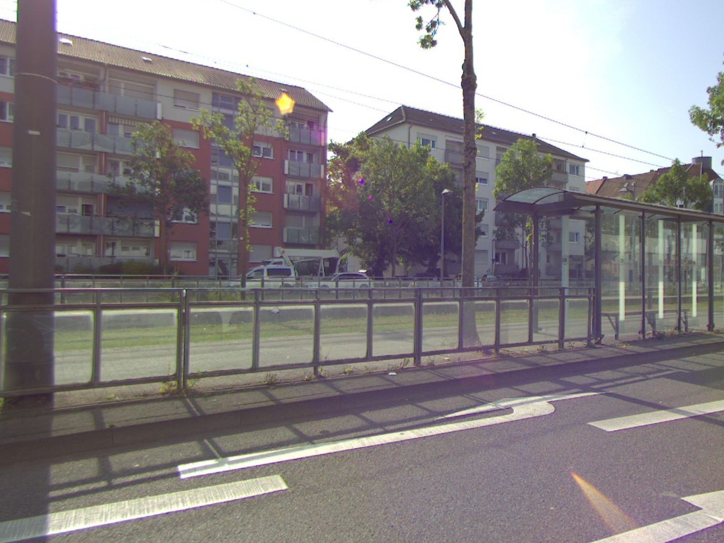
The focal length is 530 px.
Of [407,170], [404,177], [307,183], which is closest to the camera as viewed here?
[407,170]

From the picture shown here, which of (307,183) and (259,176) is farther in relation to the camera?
(307,183)

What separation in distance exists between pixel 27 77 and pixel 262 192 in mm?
38186

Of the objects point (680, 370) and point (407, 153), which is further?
point (407, 153)

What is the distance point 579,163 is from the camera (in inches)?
2460

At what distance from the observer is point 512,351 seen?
7535mm

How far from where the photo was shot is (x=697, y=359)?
775 centimetres

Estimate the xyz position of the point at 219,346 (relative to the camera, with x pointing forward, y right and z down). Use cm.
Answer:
(757, -194, 100)

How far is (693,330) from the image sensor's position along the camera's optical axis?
10.0 meters

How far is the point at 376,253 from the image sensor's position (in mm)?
45405

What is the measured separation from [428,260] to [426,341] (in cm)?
3983

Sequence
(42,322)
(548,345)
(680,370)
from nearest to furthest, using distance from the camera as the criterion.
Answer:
(42,322), (680,370), (548,345)

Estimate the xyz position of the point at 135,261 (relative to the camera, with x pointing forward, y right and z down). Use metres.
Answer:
(35.68, -14.36, -0.66)

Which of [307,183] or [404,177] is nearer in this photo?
[404,177]

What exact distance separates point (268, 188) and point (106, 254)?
487 inches

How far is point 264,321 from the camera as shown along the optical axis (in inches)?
556

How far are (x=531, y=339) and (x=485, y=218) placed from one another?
48105mm

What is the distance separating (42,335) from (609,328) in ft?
28.1

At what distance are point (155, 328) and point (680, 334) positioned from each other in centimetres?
1110

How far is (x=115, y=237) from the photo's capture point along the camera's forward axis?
126 ft

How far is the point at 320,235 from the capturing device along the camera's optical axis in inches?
1718

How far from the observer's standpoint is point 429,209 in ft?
111

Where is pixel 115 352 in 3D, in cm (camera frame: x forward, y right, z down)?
(732, -318, 101)
